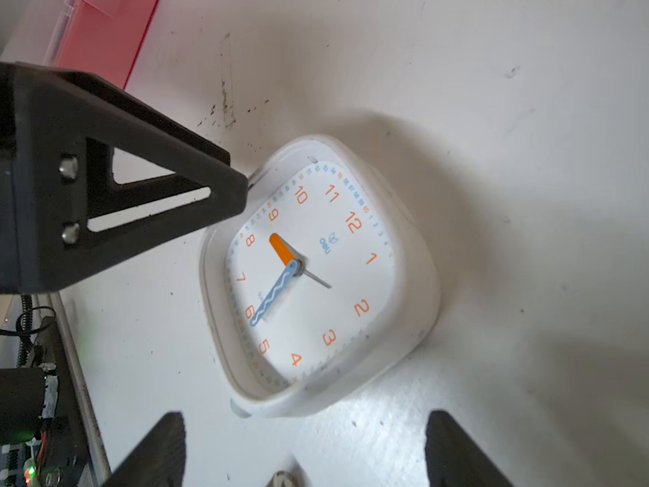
For my depth test, please say which of the spot at pixel <573, 119> and the spot at pixel <288, 367> is the farther object.
a. the spot at pixel <573, 119> b. the spot at pixel <288, 367>
b
For my depth test, please say which of the spot at pixel <514, 481> and the spot at pixel <516, 1> is the farther object.
a. the spot at pixel <516, 1> b. the spot at pixel <514, 481>
a
For my depth test, please say which of the spot at pixel <190, 312> and the alarm near <313, 274> is the farther object.
a. the spot at pixel <190, 312> b. the alarm near <313, 274>
a
For my depth test, please say which of the spot at pixel <283, 359> and the spot at pixel <100, 424> is the farther object.
a. the spot at pixel <100, 424> b. the spot at pixel <283, 359>
a
